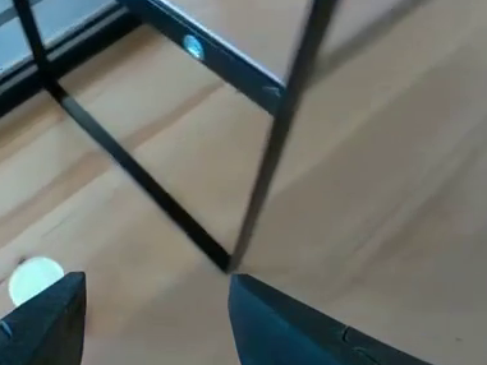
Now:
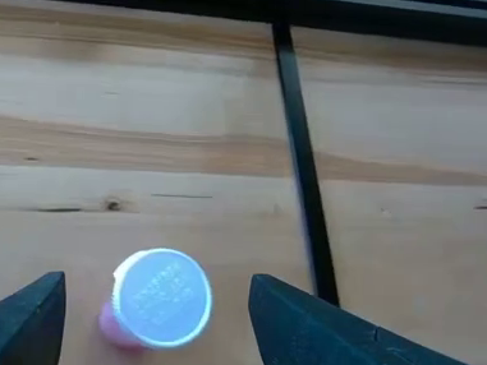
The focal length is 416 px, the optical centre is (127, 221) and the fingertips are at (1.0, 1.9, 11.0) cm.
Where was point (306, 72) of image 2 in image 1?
[84, 98]
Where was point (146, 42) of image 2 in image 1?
out of view
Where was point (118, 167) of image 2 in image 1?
[11, 238]
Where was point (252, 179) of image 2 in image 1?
[91, 184]
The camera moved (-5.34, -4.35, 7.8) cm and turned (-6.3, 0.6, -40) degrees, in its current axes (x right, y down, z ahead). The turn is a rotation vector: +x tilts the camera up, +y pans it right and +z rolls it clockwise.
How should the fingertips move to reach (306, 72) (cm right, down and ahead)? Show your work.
In image 1: (84, 98)
Lens distortion: small
Without the rotation = (84, 98) rotated by (6.3, -0.6, 40) degrees = (187, 50)
Disparity in x = 187 - 306 = -119 px
Pixels from centre = 187 - 127 = 60 px
Depth = (focal length * move right - pixels from centre * move ahead) / disparity = (416 * (-5.34) - 60 * 7.8) / (-119) = (-2221.44 - 468) / (-119) = -2689.44 / (-119) = 22.6 cm
Right of the camera = (x - centre x) * depth / focal length = (306 - 127) * 22.6 / 416 = 9.7 cm
Down from the camera = (y - centre y) * depth / focal length = (72 - 221) * 22.6 / 416 = -8.1 cm
Offset = (right, down, depth) - fingertips = (9.7, -8.1, 22.6) - (1.0, 1.9, 11.0) = (8.7, -10.0, 11.6) cm
Is that point where the fingertips would close? no
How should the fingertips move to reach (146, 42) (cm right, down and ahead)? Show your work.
In image 1: out of view, so can't triangulate
Depth: about 21.0 cm
Right of the camera = (x - centre x) * depth / focal length = (146 - 127) * 21.0 / 416 = 1.0 cm
Down from the camera = (y - centre y) * depth / focal length = (42 - 221) * 21.0 / 416 = -9.0 cm
Offset = (right, down, depth) - fingertips = (1.0, -9.0, 21.0) - (1.0, 1.9, 11.0) = (0.0, -10.9, 10.0) cm
Is that point where the fingertips would close? no
